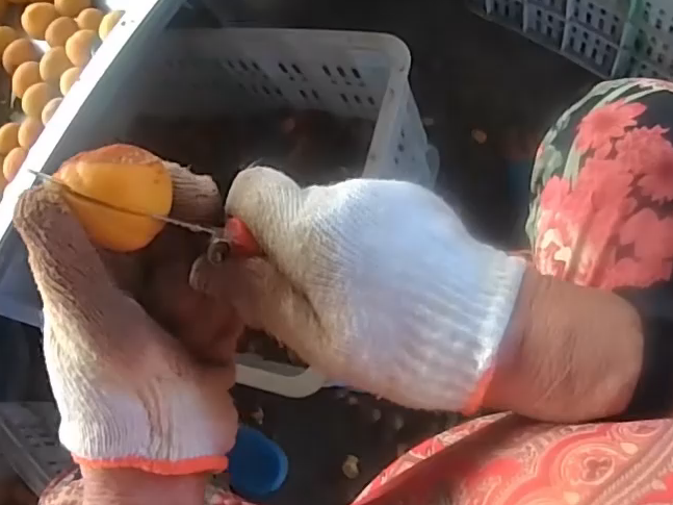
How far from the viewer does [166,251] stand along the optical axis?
25.2 centimetres

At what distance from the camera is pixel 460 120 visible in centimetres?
84.5

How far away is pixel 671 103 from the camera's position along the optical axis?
31.7 centimetres

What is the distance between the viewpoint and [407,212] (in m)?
0.241

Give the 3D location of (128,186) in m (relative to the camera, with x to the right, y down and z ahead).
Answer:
(-0.073, -0.024, 0.215)

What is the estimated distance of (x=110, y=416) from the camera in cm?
22.0

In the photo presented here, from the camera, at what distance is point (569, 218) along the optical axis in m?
0.354

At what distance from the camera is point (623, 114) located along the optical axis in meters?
0.323

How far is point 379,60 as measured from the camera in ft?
2.060

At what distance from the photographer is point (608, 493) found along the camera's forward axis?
0.179m

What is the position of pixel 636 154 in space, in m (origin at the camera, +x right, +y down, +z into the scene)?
(0.160, -0.056, 0.315)

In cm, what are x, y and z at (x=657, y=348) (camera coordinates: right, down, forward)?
(12.5, 3.5, 22.5)

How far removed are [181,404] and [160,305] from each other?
42mm

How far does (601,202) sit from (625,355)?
13.9 cm
